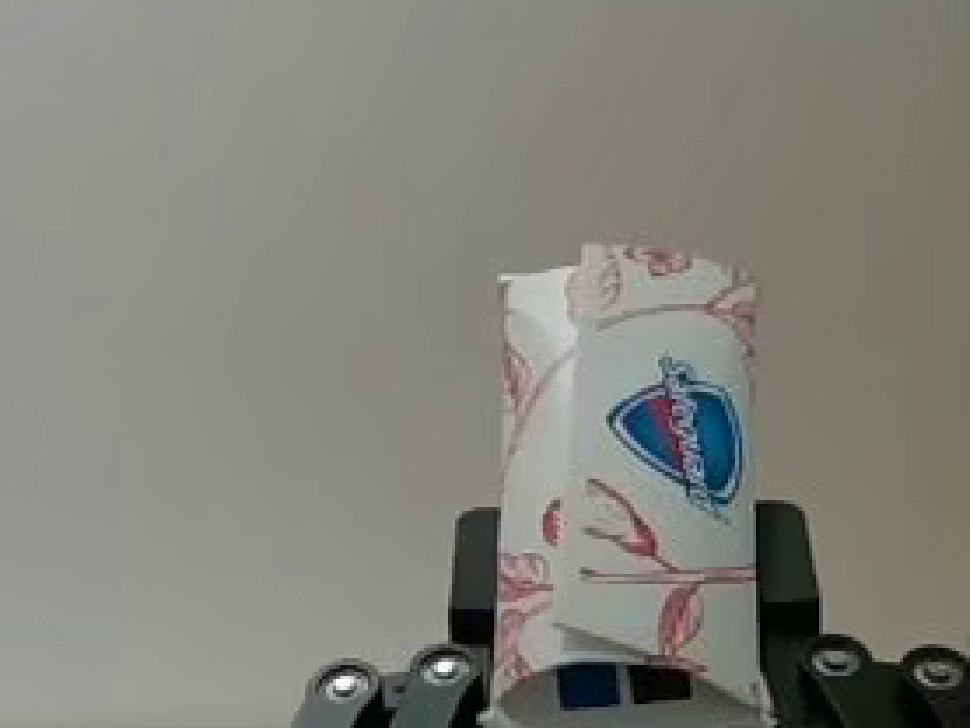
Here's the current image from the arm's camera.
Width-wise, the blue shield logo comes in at 1.4 centimeters.
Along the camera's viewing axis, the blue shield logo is 15.3 centimeters out.
